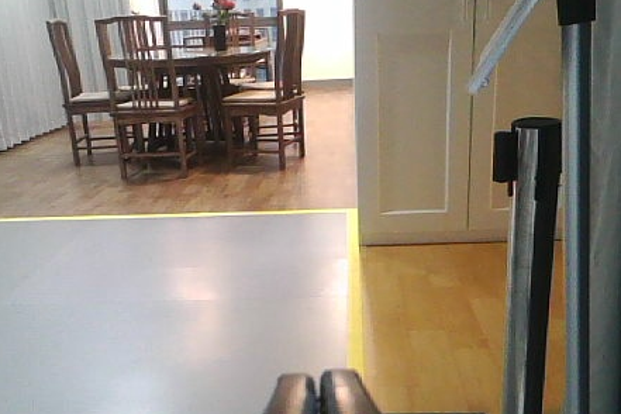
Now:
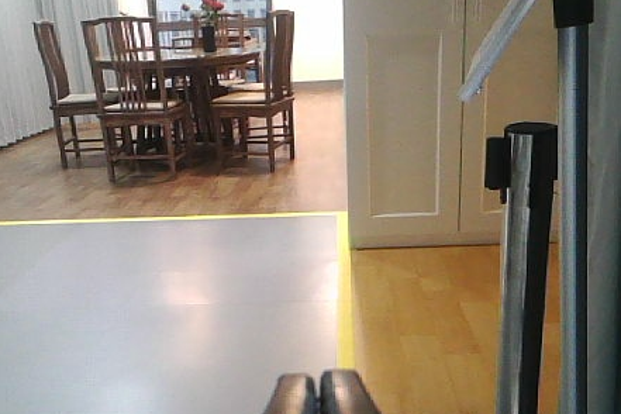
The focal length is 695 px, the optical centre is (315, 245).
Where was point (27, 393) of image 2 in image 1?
[42, 385]
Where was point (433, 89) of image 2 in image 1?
[442, 87]
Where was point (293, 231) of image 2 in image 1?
[303, 228]
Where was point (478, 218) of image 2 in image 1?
[486, 216]
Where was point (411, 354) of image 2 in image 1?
[420, 349]
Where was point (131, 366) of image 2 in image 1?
[144, 360]
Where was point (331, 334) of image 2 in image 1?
[340, 329]
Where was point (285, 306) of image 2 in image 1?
[294, 301]
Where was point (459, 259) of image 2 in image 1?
[468, 257]
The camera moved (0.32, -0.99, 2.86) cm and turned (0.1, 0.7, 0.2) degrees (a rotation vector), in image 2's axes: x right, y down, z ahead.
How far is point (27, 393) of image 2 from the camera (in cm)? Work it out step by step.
In image 1: (42, 385)
Lens distortion: small
With the camera's turn undone = (42, 385) rotated by (-0.1, -0.7, -0.2) degrees = (33, 388)
Shift in x = 33 - 27 = 6 px, too small to triangulate
Depth by eye ≈ 206.3 cm
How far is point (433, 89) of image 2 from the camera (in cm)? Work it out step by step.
In image 1: (442, 87)
Lens distortion: small
With the camera's turn undone = (442, 87) rotated by (-0.1, -0.7, -0.2) degrees = (433, 88)
Shift in y = 88 - 89 = -1 px, too small to triangulate
Depth by eye ≈ 291.9 cm
